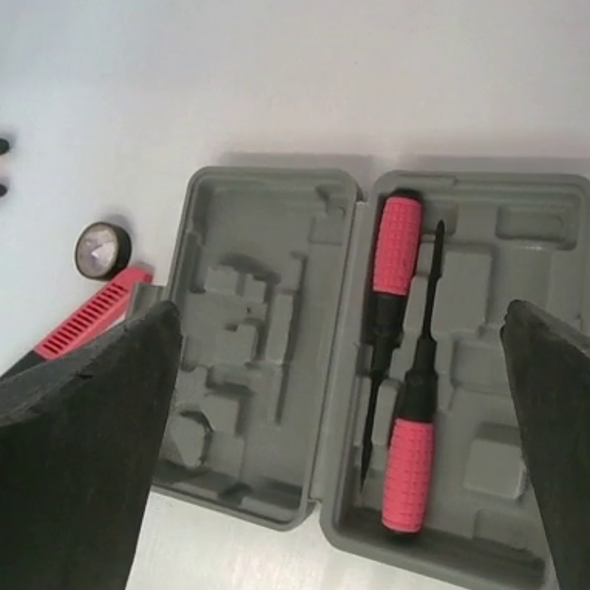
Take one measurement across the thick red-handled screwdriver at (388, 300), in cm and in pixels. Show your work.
Physical size ≈ 15.8 cm
Edges: (362, 484), (404, 192)
Size in the image = sqrt((404 - 362)^2 + (484 - 192)^2) = 295 px
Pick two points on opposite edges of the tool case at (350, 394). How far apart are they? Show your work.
Physical size ≈ 19.1 cm
Edges: (334, 545), (374, 186)
Size in the image = sqrt((374 - 334)^2 + (545 - 186)^2) = 361 px
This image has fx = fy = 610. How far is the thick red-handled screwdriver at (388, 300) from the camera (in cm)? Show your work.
Distance = focal length * physical size / size in the image = 610 * 15.8 / 295 = 32.7 cm
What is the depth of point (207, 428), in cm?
36.4
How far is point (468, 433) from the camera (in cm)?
30.4
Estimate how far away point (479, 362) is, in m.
0.314
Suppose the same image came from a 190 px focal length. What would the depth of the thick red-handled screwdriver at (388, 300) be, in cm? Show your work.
Distance = focal length * physical size / size in the image = 190 * 15.8 / 295 = 10.2 cm
